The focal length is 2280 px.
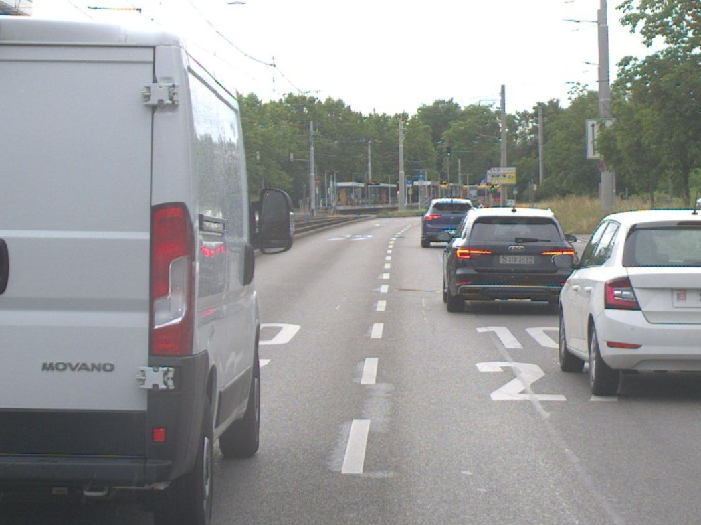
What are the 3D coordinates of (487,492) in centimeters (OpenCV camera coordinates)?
(71, 118, 1180)

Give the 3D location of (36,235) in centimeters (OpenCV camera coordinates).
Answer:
(-114, -10, 828)

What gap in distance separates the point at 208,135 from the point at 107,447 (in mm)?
1643

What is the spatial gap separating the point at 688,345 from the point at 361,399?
2.42 meters

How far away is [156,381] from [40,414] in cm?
46

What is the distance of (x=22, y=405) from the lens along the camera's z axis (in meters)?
8.28

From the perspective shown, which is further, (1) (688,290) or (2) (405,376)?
(2) (405,376)

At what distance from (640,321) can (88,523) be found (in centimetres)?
888

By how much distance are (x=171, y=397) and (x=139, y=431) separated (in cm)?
19

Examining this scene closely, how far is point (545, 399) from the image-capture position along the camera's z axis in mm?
17072

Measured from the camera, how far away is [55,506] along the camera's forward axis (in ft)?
27.2

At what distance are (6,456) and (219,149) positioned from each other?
2.02 metres

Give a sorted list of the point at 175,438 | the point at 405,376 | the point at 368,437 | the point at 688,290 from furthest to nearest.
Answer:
the point at 405,376 > the point at 688,290 > the point at 368,437 > the point at 175,438

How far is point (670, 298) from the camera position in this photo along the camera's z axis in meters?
16.6

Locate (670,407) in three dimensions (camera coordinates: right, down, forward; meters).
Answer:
(2.31, 1.04, 16.50)

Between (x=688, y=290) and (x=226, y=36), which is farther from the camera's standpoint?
(x=688, y=290)

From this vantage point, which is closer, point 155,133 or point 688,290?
point 155,133

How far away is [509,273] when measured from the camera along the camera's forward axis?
1159 inches

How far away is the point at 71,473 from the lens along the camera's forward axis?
8.22 meters

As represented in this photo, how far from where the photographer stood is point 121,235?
27.2 feet

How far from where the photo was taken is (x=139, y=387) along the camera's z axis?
8227 mm

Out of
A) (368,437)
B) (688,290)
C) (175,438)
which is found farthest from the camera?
(688,290)

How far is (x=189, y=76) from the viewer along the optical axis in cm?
866
